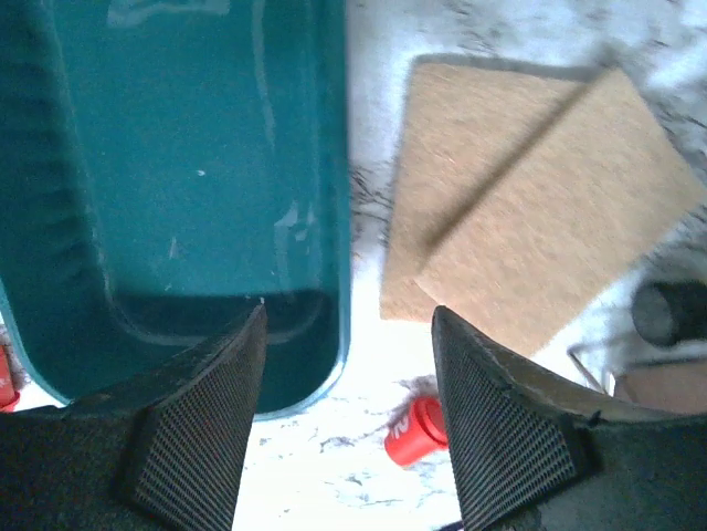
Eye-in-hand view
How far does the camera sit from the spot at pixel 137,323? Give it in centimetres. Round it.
Approximately 27 cm.
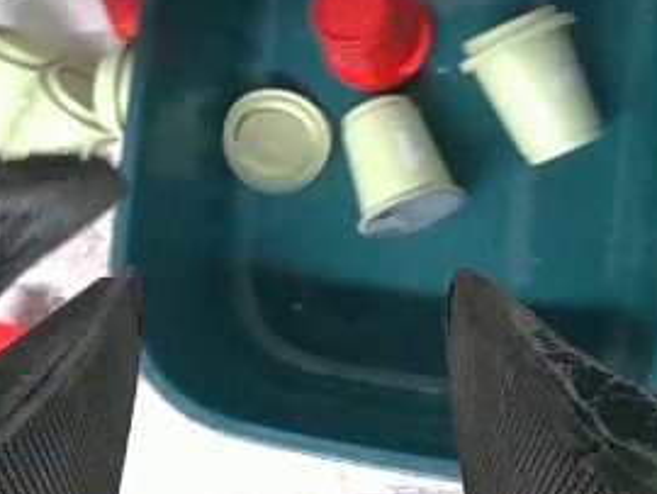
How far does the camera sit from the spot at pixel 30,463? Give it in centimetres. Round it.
Approximately 9 cm.
